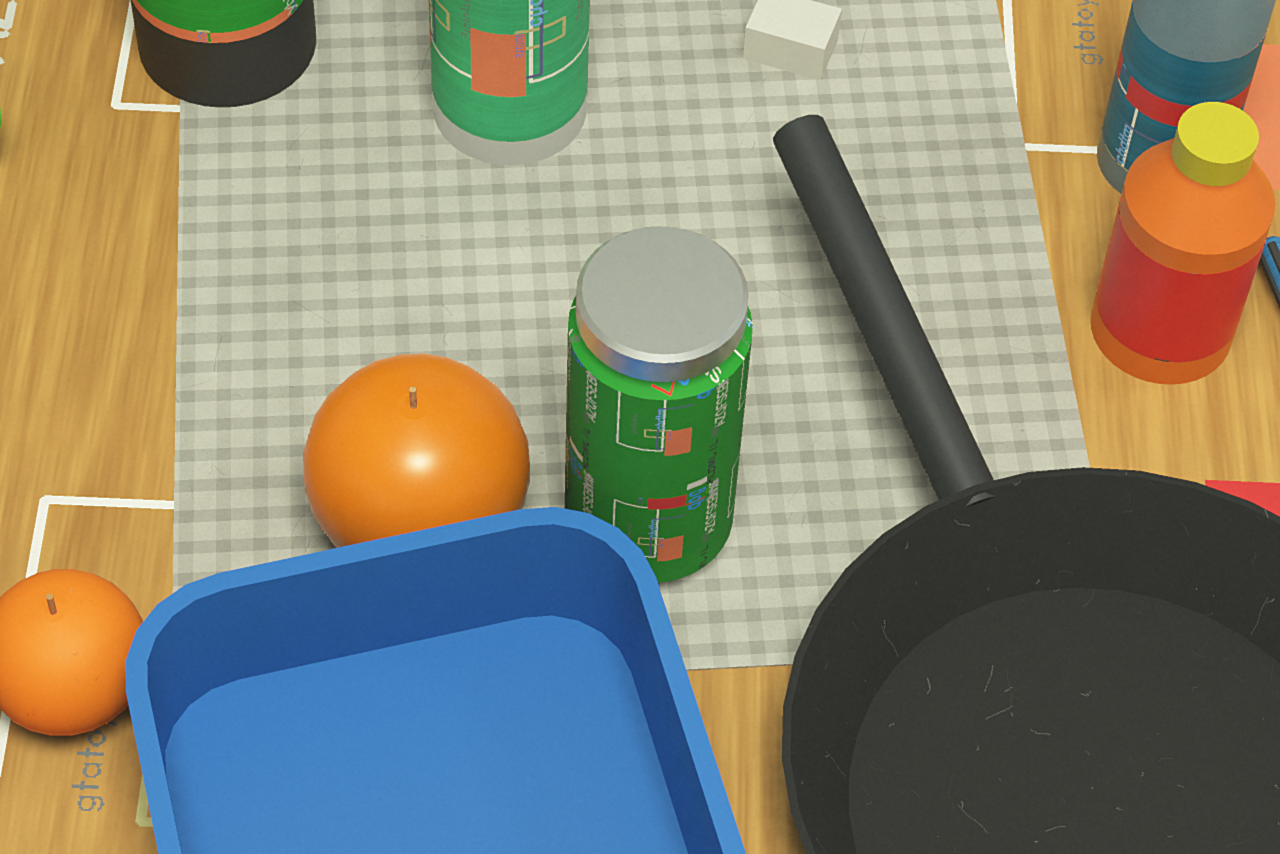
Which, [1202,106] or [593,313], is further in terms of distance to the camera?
[1202,106]

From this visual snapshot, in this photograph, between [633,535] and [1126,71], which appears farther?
[1126,71]

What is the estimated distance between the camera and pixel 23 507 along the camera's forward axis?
43.99 inches

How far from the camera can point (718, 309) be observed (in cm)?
100.0

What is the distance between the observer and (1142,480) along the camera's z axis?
3.563ft

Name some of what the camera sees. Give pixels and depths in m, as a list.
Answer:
- block (793, 35): 1.242 m

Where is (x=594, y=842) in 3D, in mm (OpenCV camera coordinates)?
(-16, 147, 1039)

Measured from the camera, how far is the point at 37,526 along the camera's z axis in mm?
1113

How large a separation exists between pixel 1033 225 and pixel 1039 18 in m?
0.118

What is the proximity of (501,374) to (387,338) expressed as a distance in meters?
0.049

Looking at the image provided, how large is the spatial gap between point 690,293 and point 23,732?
0.960ft

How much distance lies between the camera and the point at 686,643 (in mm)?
1091

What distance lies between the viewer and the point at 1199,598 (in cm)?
109.9

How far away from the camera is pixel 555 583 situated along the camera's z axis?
1.073 m

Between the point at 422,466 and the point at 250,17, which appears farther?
the point at 250,17

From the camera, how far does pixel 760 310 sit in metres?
1.181

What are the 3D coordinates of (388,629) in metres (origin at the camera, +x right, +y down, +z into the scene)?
(-0.092, 0.074, 1.072)

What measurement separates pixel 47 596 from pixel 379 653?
5.05 inches
